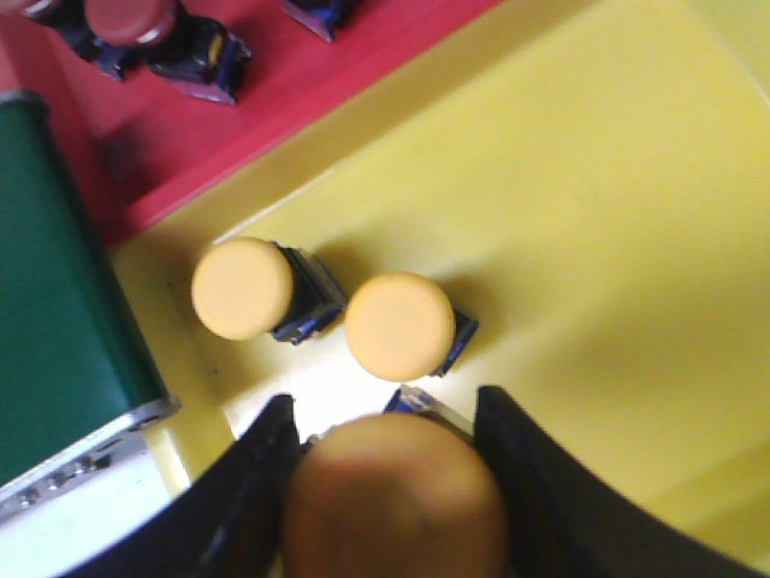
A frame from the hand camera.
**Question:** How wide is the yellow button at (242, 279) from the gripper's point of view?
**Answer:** About 3.9cm

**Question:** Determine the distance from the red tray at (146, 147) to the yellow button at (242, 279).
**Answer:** About 14.3cm

